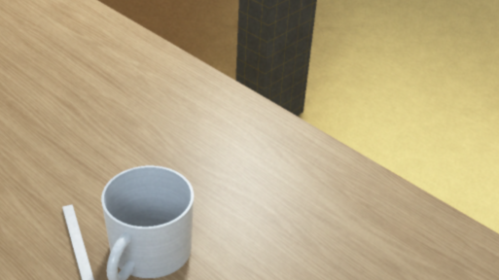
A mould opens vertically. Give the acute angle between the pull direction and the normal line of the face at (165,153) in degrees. 0 degrees.
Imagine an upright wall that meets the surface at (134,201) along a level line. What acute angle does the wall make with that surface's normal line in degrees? 88 degrees.
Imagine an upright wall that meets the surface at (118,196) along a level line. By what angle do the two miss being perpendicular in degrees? 88 degrees.
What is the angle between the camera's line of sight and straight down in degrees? 52 degrees.
